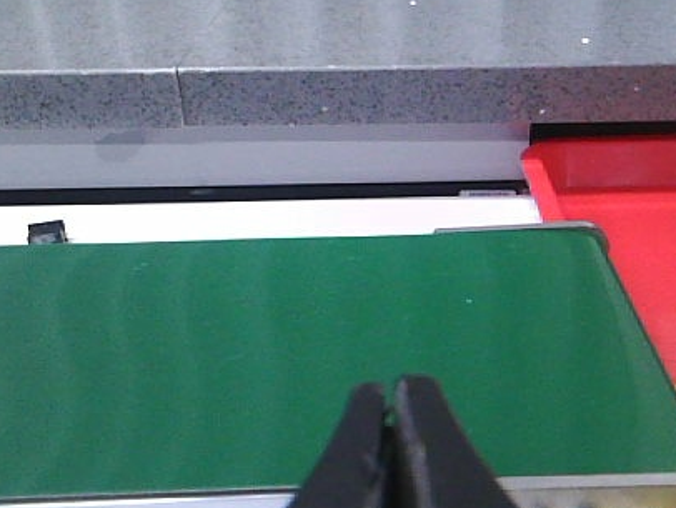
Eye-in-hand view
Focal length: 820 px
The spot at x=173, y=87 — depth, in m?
0.511m

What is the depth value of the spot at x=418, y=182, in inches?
22.0in

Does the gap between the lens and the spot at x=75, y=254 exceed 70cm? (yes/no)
no

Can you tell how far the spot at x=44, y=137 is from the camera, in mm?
544mm

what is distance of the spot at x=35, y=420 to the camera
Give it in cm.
28.1cm

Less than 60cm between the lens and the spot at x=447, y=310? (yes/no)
yes

